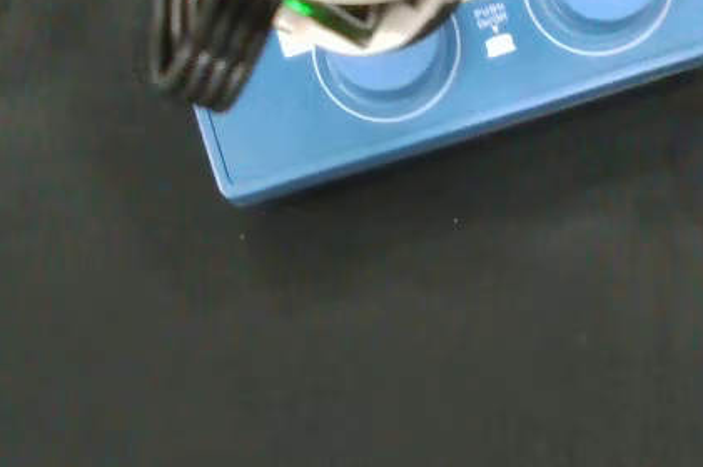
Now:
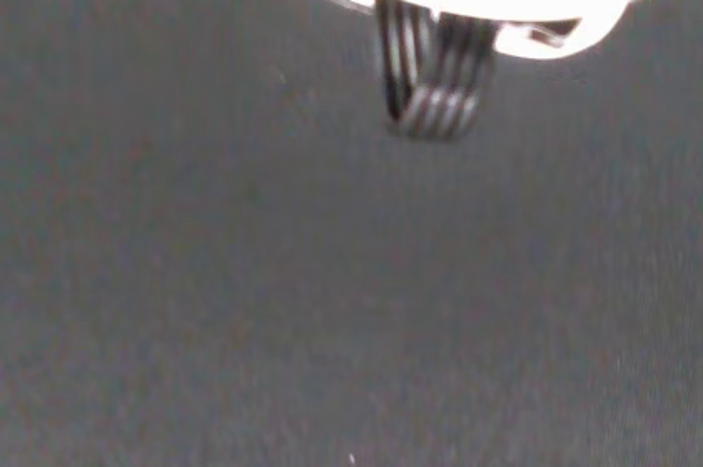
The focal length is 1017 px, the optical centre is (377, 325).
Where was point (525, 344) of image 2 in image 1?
out of view
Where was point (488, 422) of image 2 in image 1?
out of view
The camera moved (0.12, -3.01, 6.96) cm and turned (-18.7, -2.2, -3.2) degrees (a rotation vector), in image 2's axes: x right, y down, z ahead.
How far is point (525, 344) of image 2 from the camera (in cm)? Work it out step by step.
Match in image 1: out of view, so can't triangulate
Estimated depth ≈ 22.0 cm
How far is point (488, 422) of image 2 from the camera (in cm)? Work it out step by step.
Match in image 1: out of view, so can't triangulate
Estimated depth ≈ 22.1 cm
